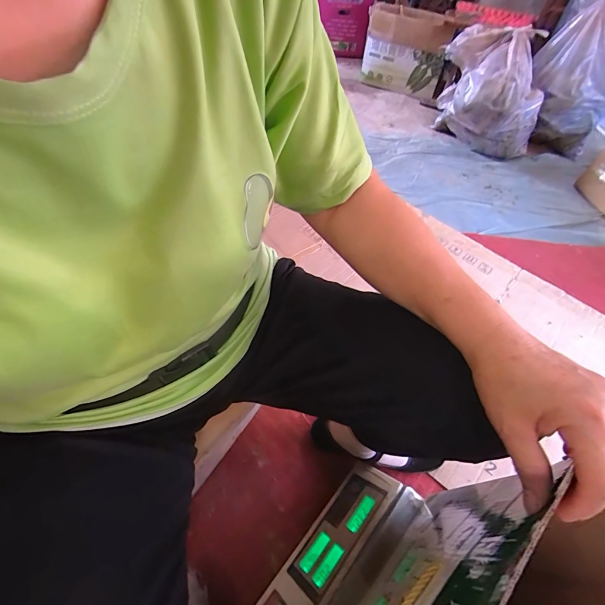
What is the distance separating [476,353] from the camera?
0.832ft

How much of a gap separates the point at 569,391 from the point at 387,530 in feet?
1.323

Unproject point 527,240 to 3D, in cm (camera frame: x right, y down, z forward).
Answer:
(73.0, -20.2, 111.3)

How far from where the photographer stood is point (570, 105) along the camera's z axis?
1300 millimetres

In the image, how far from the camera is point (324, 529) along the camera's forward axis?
548 millimetres

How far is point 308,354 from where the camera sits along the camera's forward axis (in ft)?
1.293

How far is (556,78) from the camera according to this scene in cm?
125.4

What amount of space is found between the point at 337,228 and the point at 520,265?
85.7 centimetres

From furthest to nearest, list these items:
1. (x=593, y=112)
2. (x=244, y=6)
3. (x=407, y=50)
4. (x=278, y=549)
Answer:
(x=407, y=50)
(x=593, y=112)
(x=278, y=549)
(x=244, y=6)

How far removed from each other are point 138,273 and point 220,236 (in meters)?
0.059

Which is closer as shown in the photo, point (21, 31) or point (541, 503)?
point (21, 31)

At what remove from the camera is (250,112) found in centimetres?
22.0

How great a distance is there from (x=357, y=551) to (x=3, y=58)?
24.21 inches

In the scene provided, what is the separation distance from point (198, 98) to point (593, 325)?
1.047m

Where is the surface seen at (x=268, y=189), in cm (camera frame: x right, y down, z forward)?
(-2.6, -8.6, 26.1)

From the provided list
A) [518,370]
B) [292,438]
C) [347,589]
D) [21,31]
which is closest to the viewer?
[21,31]

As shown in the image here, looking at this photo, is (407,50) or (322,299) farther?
(407,50)

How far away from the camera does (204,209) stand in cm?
22.2

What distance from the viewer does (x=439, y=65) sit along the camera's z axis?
1.522 meters

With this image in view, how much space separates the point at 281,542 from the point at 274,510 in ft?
0.155

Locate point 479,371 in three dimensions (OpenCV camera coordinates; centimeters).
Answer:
(12.9, 5.1, 25.1)

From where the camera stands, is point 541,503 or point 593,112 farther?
point 593,112

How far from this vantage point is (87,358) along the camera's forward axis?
0.748 ft
